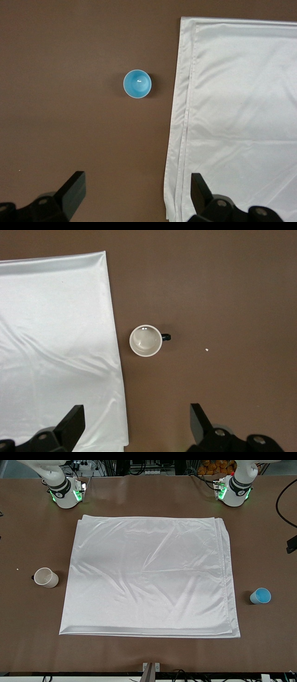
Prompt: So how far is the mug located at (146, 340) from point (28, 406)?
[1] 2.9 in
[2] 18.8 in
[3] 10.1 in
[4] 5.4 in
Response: [2] 18.8 in

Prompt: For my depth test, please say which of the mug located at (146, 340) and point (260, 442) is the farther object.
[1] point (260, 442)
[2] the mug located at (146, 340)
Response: [2] the mug located at (146, 340)

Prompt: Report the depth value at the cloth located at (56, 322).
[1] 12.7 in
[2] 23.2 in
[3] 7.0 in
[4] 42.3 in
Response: [2] 23.2 in

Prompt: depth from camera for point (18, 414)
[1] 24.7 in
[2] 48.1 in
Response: [1] 24.7 in

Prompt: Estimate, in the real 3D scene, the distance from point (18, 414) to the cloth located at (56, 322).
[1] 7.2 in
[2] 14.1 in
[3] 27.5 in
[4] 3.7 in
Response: [2] 14.1 in

